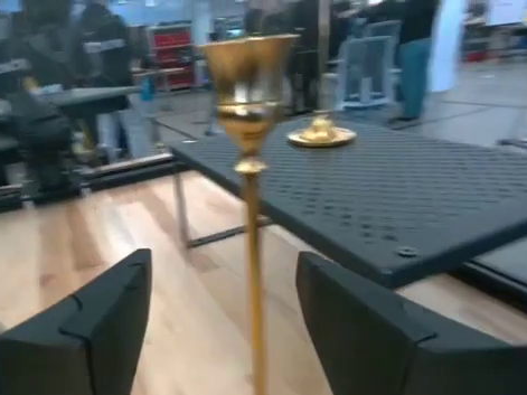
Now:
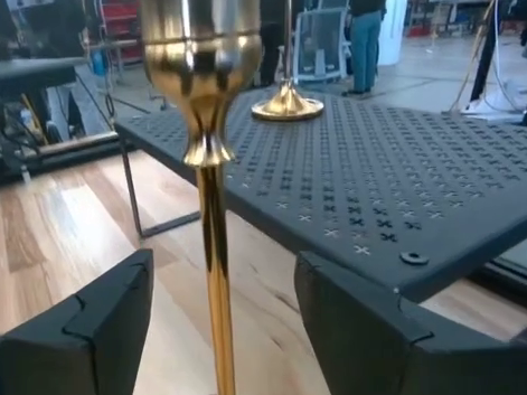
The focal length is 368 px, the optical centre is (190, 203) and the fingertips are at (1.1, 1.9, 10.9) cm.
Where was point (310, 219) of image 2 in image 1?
[329, 224]
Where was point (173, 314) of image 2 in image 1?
[216, 316]
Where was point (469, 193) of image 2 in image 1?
[466, 207]
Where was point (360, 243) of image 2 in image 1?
[366, 241]
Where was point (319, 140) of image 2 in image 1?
[347, 164]
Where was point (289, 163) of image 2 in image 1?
[318, 182]
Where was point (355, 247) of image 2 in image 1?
[361, 244]
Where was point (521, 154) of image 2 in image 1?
[523, 179]
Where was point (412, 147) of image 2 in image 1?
[429, 171]
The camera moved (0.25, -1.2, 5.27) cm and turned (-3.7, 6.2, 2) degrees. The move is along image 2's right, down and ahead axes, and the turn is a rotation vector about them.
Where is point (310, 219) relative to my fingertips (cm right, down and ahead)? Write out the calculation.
In image 1: (329, 224)
Lens distortion: small
Without the rotation = (329, 224) rotated by (3.7, -6.2, -2) degrees = (285, 196)
Disparity in x = 285 - 310 = -25 px
Pixels from centre = 285 - 190 = 95 px
Depth = (focal length × move right - pixels from centre × move ahead) / disparity = (368 × 0.25 - 95 × 5.27) / (-25) = (92 - 500.65) / (-25) = -408.65 / (-25) = 16.3 cm
Right of the camera = (x - centre x) × depth / focal length = (310 - 190) × 16.3 / 368 = 5.3 cm
Down from the camera = (y - centre y) × depth / focal length = (219 - 203) × 16.3 / 368 = 0.7 cm
From the fingertips = (right, down, depth) - fingertips = (5.3, 0.7, 16.3) - (1.1, 1.9, 10.9) = (4.2, -1.2, 5.4) cm
Is that point where the fingertips would close? no
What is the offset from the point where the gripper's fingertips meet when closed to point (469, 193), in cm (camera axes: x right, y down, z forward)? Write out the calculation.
In image 1: (466, 207)
Lens distortion: small
Without the rotation = (466, 207) rotated by (3.7, -6.2, -2) degrees = (408, 175)
Disparity in x = 408 - 469 = -61 px
Pixels from centre = 408 - 190 = 218 px
Depth = (focal length × move right - pixels from centre × move ahead) / disparity = (368 × 0.25 - 218 × 5.27) / (-61) = (92 - 1148.86) / (-61) = -1056.86 / (-61) = 17.3 cm
Right of the camera = (x - centre x) × depth / focal length = (469 - 190) × 17.3 / 368 = 13.1 cm
Down from the camera = (y - centre y) × depth / focal length = (193 - 203) × 17.3 / 368 = -0.5 cm
From the fingertips = (right, down, depth) - fingertips = (13.1, -0.5, 17.3) - (1.1, 1.9, 10.9) = (12.0, -2.4, 6.4) cm
Is that point where the fingertips would close? no
